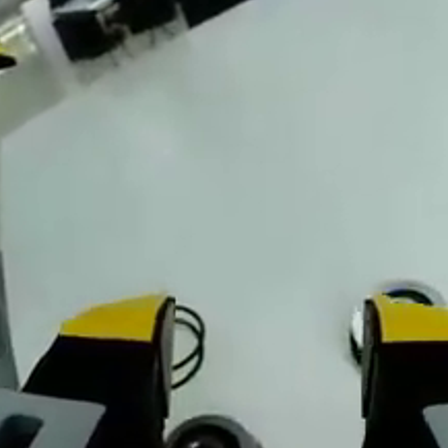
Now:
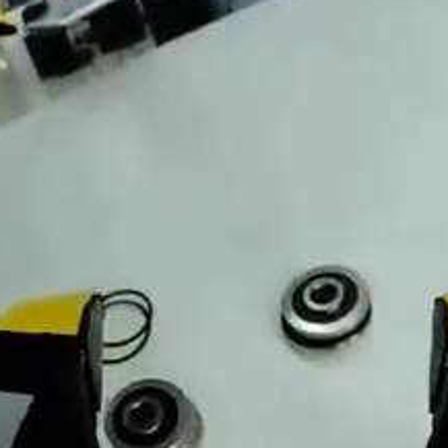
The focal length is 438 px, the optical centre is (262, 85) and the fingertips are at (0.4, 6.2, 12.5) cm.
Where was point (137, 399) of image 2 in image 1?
[195, 438]
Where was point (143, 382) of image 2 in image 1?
[201, 419]
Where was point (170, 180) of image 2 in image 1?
[212, 176]
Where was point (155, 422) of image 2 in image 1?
out of view
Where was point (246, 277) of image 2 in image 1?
[305, 290]
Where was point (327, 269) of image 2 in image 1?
[395, 284]
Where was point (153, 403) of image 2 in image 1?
[213, 444]
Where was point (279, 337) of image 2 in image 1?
[348, 360]
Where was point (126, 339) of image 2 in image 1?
[181, 362]
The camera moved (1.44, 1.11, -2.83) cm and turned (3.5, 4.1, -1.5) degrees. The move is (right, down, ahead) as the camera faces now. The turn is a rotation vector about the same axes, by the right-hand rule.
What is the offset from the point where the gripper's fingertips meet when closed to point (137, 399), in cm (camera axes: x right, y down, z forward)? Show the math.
Same point in image 1: (195, 438)
Lens distortion: too large to triangulate
Depth ≈ 14.8 cm
Right of the camera ≈ -5.4 cm
Down from the camera ≈ 13.6 cm
Offset = (right, down, depth) − fingertips = (-5.4, 13.6, 14.8) − (0.4, 6.2, 12.5) = (-5.8, 7.4, 2.3) cm
Between the fingers? no
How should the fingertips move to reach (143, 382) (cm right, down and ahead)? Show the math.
Same point in image 1: (201, 419)
Lens distortion: too large to triangulate
Depth ≈ 15.7 cm
Right of the camera ≈ -5.3 cm
Down from the camera ≈ 13.3 cm
Offset = (right, down, depth) − fingertips = (-5.3, 13.3, 15.7) − (0.4, 6.2, 12.5) = (-5.7, 7.1, 3.2) cm
Between the fingers? no
